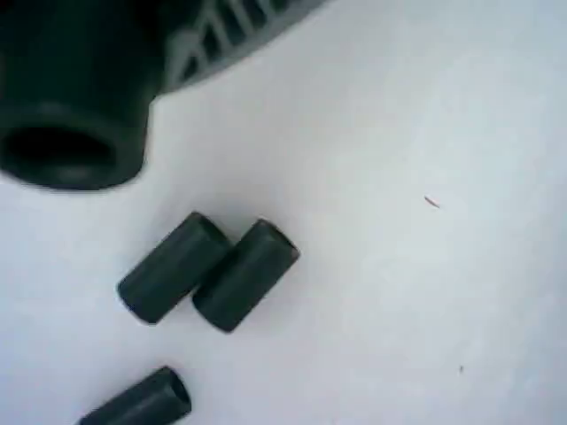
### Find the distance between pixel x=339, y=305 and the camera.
About 10.7 inches.

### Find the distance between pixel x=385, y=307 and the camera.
Roughly 10.6 inches.

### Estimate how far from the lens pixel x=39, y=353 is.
I'd say 10.4 inches.

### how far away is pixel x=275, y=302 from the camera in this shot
It's 10.7 inches away.

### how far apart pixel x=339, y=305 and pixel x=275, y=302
~1.7 inches

